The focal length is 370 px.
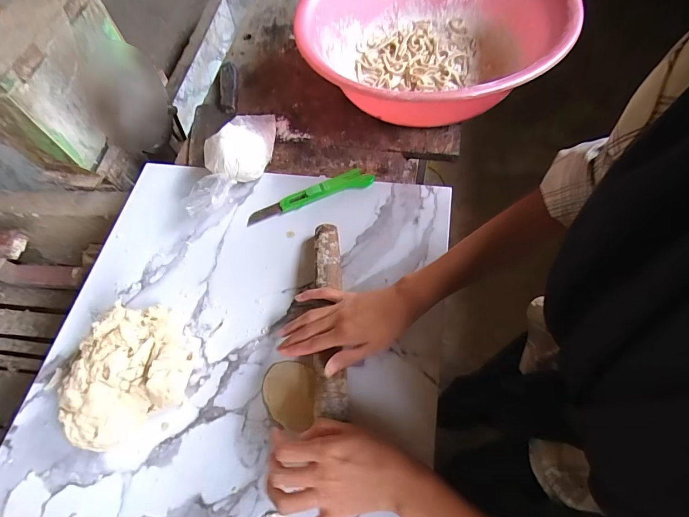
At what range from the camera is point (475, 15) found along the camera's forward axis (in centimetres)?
68.1

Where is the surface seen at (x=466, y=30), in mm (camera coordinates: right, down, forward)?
(226, -422, 685)

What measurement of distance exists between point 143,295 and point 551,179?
1.696 feet

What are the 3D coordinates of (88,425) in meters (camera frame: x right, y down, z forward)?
(-0.275, 0.180, 0.396)

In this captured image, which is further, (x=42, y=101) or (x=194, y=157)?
(x=42, y=101)

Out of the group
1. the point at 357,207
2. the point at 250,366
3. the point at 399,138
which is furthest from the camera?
the point at 399,138

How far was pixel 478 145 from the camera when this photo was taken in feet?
5.046

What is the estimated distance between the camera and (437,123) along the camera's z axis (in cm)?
56.3

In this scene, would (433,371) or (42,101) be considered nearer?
(433,371)

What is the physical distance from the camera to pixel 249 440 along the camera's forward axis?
1.353ft

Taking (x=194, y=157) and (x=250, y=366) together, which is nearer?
(x=250, y=366)

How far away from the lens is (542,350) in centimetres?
45.5

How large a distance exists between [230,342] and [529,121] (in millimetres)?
1628

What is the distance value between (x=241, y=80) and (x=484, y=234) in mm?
552

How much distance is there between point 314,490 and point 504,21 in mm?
776

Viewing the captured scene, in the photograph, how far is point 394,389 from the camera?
1.378ft

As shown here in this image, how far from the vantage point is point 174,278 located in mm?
515

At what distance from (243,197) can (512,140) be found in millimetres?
1427

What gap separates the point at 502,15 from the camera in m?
0.659

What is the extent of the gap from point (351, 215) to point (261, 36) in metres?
0.491

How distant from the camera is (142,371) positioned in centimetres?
40.8

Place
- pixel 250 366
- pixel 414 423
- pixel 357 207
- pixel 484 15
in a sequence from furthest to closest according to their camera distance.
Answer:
pixel 484 15
pixel 357 207
pixel 250 366
pixel 414 423

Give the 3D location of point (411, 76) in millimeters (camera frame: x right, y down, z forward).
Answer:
(116, -315, 637)
